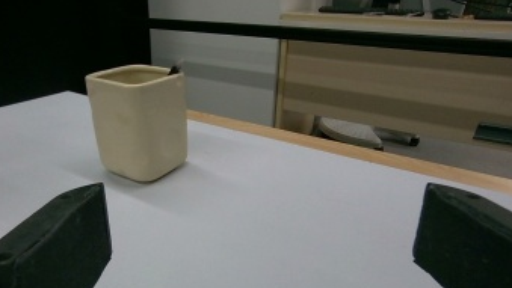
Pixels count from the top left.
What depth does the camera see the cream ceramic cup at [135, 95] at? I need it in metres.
0.300 meters
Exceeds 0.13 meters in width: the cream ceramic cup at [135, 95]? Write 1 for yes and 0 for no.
0
